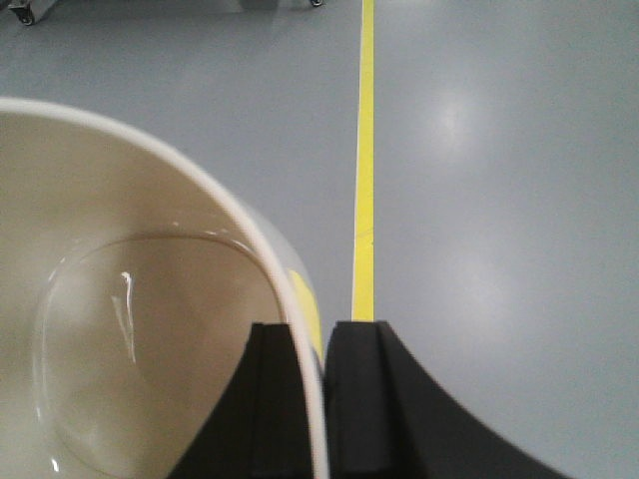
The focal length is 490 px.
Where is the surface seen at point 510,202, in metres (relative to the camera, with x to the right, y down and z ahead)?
(0.561, -0.060, 1.442)

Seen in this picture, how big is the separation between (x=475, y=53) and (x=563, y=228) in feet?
3.010

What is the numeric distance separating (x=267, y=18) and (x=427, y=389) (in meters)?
2.447

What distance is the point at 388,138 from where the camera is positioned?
5.496 feet

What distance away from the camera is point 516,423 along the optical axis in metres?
1.045

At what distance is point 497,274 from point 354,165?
57.3 centimetres

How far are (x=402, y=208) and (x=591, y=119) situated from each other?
0.743m

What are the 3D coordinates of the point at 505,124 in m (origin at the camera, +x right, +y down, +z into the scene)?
(0.631, -0.332, 1.669)

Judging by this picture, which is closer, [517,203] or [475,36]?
[517,203]

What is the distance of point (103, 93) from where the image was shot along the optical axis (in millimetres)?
2025

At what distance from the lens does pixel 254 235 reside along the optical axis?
0.121 metres

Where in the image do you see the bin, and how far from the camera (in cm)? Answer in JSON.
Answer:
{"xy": [130, 328], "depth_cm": 19.2}

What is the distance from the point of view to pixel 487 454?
0.233 feet

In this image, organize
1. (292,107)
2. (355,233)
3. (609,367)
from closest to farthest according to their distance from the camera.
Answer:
(609,367)
(355,233)
(292,107)

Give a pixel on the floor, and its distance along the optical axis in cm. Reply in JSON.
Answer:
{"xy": [479, 201], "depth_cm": 145.6}

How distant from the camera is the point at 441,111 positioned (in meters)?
1.746

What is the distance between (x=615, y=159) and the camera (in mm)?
1515

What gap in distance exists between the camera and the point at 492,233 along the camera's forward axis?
4.501 feet

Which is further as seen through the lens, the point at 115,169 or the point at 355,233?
the point at 355,233
